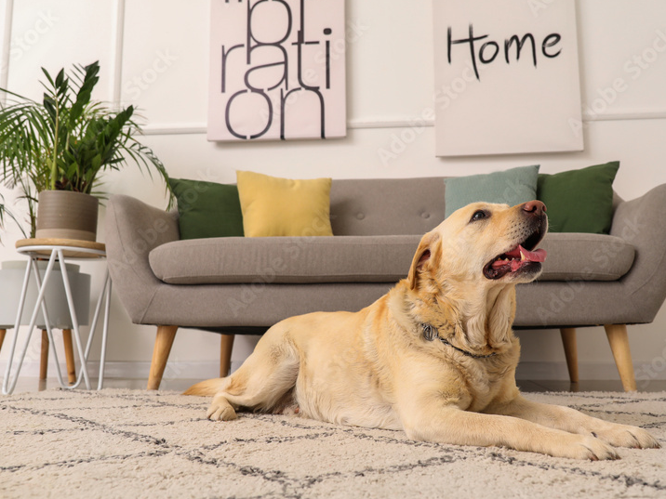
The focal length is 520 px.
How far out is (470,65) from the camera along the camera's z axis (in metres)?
3.46

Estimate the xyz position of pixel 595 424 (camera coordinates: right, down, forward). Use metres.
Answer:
(0.58, 0.39, 1.10)

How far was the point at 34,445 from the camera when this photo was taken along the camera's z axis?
1.10m

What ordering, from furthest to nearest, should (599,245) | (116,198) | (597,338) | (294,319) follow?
(597,338)
(116,198)
(599,245)
(294,319)

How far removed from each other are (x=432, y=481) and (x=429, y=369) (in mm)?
430

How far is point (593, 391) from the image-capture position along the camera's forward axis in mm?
2198

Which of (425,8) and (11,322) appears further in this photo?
(425,8)

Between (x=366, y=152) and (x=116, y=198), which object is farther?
(x=366, y=152)

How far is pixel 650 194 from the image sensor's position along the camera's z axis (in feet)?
7.52

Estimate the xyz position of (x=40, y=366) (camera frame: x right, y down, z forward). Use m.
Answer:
(-1.68, 0.68, 3.09)

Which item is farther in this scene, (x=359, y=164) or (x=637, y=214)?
(x=359, y=164)

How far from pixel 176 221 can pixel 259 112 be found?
3.61ft

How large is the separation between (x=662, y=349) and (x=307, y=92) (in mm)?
2848

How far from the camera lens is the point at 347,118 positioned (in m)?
3.60

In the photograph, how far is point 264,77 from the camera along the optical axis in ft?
11.9

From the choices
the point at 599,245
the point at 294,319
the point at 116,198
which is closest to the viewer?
the point at 294,319

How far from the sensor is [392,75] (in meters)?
3.59

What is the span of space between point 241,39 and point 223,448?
3.26 m

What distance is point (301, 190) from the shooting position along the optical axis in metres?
2.98

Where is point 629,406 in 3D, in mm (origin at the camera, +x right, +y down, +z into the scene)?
(983, 521, 1644)

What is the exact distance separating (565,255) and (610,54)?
206 centimetres

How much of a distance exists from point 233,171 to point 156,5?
53.7 inches

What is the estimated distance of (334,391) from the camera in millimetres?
1435
